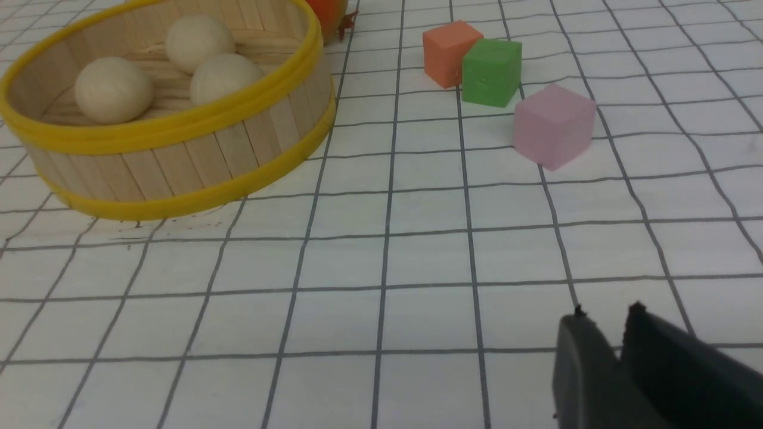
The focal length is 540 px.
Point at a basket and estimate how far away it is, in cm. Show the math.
Position in the image: (179, 161)
Edge pixels: (21, 142), (327, 65)
Span in the image = √((327 − 21)² + (142 − 65)²) = 316 px
Real span ≈ 20.0 cm
Distance from the camera = focal length × real span ÷ span in the image = 540 × 20.0 ÷ 316 = 34.2 cm
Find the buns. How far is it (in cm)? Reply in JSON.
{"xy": [114, 89], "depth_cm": 37.1}
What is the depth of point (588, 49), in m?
0.432
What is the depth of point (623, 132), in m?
0.352
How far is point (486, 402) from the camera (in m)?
0.231
